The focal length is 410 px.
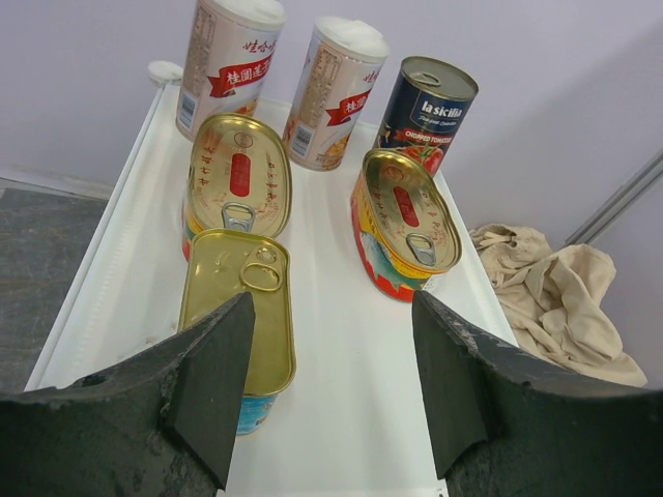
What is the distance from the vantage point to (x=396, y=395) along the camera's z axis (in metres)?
0.250

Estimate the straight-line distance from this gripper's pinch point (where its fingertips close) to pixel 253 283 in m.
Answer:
0.078

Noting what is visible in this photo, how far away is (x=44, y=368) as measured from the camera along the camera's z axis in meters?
0.191

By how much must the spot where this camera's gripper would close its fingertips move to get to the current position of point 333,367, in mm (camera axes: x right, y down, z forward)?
(-1, 55, 101)

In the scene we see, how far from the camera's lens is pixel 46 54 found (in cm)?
52.2

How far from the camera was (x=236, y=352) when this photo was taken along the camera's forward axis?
0.396ft

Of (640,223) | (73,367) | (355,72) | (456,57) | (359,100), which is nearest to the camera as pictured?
(73,367)

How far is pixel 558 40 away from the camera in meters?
0.581

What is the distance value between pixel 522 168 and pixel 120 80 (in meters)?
0.683

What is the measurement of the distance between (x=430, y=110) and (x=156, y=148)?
9.18 inches

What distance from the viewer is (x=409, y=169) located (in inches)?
14.74

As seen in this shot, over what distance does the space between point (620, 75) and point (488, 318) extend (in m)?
0.562

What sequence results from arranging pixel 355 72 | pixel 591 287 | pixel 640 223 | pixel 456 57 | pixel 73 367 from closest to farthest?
pixel 73 367
pixel 355 72
pixel 456 57
pixel 591 287
pixel 640 223

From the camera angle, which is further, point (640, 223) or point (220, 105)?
point (640, 223)

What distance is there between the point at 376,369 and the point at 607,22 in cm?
62.0

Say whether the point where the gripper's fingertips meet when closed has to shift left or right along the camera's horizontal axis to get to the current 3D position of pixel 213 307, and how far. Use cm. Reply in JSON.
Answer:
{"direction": "left", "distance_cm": 5.8}

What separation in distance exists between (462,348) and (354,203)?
272 millimetres

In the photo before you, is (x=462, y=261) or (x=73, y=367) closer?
(x=73, y=367)

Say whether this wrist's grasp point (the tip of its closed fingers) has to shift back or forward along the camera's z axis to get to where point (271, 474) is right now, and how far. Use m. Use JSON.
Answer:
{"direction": "forward", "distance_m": 0.045}

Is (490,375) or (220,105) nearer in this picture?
(490,375)

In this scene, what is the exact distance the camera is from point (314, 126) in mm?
359

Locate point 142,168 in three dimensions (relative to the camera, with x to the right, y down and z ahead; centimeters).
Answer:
(-14.9, -6.1, 30.5)

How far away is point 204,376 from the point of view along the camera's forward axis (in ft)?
0.304

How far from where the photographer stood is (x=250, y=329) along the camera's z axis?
0.139 meters

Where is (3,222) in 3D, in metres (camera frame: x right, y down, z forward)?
(-0.488, -0.038, 0.583)

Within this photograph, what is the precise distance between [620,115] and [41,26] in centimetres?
88.0

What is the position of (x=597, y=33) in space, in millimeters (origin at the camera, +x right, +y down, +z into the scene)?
(376, -311, 580)
